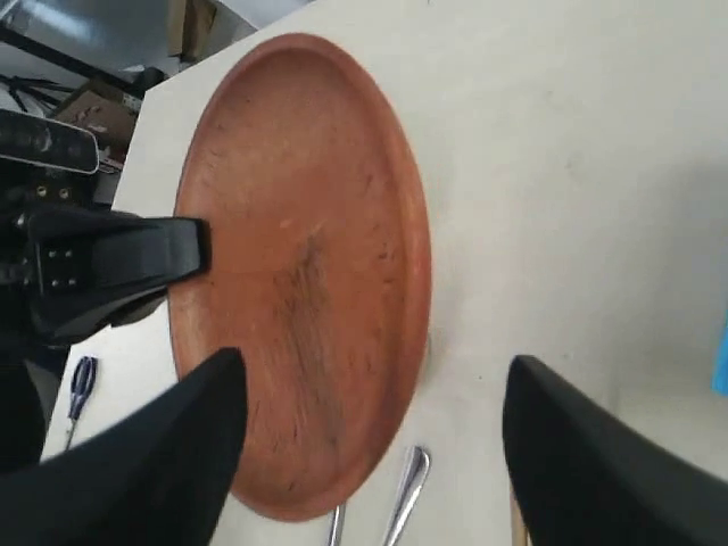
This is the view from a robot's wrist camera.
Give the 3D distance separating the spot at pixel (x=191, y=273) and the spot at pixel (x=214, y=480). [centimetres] Around 17.4 centimeters.
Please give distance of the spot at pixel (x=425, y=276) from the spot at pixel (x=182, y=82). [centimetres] Around 80.6 centimeters.
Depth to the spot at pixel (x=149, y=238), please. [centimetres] Around 25.2 centimeters.
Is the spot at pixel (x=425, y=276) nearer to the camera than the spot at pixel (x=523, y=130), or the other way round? The spot at pixel (x=425, y=276).
